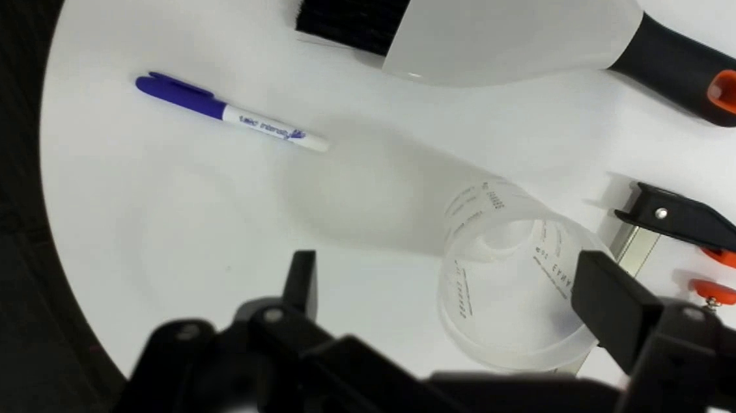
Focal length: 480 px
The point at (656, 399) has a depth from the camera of 8cm.
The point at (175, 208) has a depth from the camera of 36cm.
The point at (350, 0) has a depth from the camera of 29cm.
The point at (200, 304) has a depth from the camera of 39cm.
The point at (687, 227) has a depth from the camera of 33cm.
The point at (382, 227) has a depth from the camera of 36cm.
